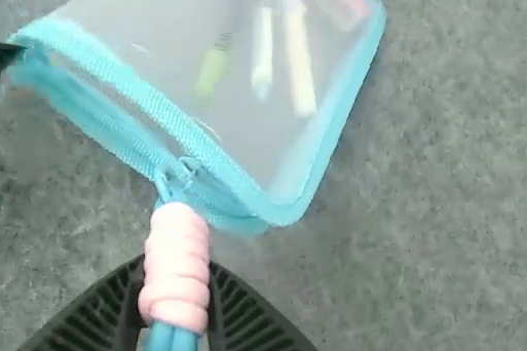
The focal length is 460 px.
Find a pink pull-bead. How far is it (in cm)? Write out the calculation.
Location: (174, 297)
Edge pixels: (144, 264), (208, 270)
Size in pixels = √((208 − 144)² + (270 − 264)²) = 64 px
Real size ≈ 1.7 cm
Depth = focal length × real size ÷ size in pixels = 460 × 1.7 ÷ 64 = 12.2 cm
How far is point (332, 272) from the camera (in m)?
0.289
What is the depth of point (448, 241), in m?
0.303
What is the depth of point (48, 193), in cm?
27.1
